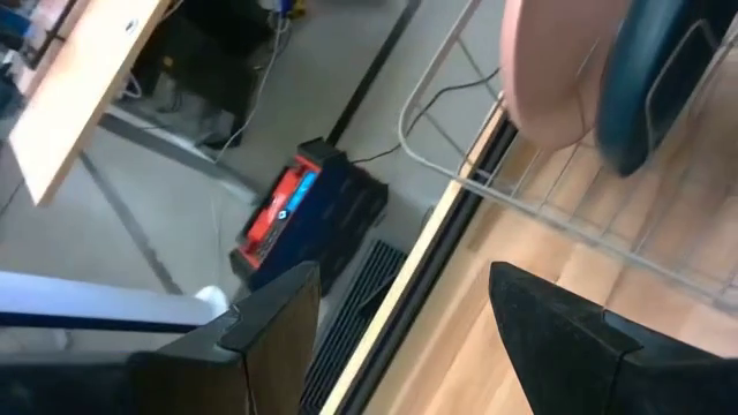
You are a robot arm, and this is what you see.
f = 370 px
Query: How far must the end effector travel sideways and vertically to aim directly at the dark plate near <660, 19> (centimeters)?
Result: Right: 14.6 cm / up: 8.5 cm.
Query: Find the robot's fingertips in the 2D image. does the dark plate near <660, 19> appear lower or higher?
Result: Higher.
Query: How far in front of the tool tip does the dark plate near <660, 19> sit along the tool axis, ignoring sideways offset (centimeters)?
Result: Approx. 12.8 cm.
